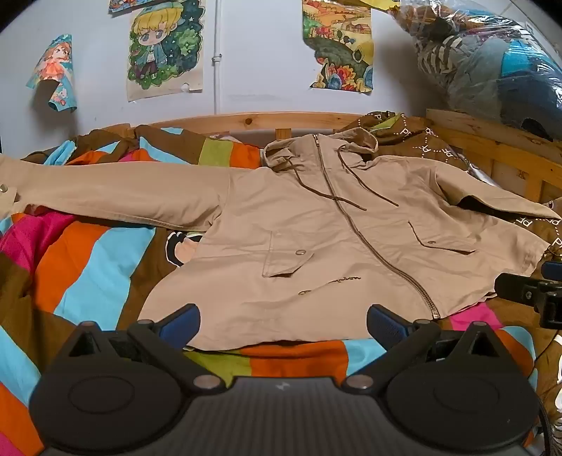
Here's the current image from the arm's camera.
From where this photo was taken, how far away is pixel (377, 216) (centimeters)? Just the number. 49.1
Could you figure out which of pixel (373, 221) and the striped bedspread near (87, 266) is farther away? pixel (373, 221)
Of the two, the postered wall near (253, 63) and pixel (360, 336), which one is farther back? postered wall near (253, 63)
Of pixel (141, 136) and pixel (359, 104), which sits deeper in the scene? pixel (359, 104)
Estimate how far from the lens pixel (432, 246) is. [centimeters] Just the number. 38.4
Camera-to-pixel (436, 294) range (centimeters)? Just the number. 25.7
